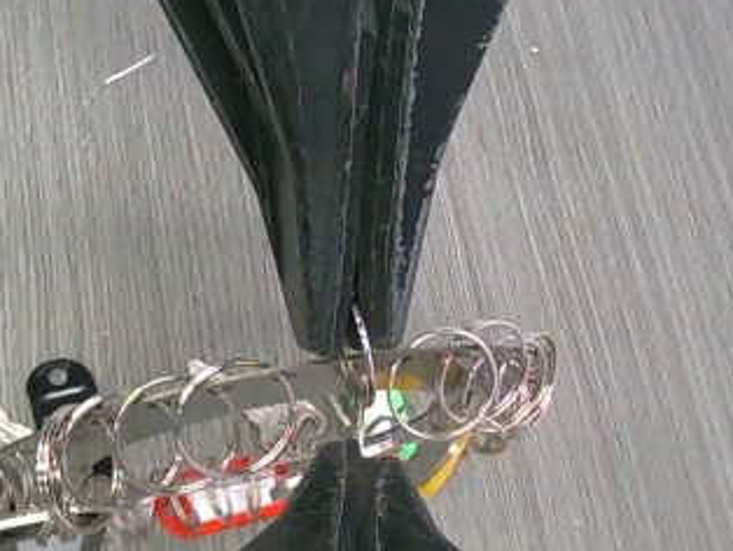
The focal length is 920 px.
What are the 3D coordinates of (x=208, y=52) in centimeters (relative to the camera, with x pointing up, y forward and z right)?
(3.7, 15.6, -2.6)

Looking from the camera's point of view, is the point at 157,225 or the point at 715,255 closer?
the point at 157,225

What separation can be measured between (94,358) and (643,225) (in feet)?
0.805

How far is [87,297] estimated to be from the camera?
1.024 ft

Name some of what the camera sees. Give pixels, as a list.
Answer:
- keyring [236, 419]

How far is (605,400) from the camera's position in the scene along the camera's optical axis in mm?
368

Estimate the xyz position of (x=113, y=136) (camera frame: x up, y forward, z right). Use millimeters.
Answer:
(50, 340, -92)

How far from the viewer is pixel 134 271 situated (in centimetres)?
32.2

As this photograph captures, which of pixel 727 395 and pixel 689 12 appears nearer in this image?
pixel 727 395

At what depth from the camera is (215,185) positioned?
346 mm

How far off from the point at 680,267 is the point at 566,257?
6.0 cm

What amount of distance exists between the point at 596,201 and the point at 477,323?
0.091m

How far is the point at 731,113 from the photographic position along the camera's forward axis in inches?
18.18

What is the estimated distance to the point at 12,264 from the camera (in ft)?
1.010

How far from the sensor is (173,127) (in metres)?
0.349

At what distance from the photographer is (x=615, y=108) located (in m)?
0.435

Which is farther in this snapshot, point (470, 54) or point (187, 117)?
point (187, 117)

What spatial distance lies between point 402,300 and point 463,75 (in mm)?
41
